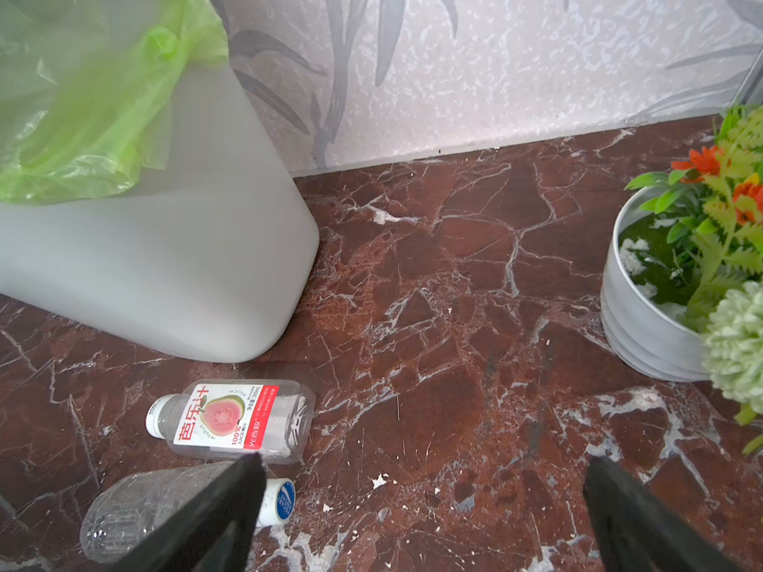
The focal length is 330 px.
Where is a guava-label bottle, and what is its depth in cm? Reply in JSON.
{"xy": [226, 419], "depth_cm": 29.3}
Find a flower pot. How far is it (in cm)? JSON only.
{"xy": [662, 348], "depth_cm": 21.4}
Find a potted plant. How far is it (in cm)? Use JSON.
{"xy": [740, 300], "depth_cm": 15.3}
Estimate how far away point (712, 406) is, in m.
0.262
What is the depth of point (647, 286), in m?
0.233
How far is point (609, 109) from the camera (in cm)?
45.3
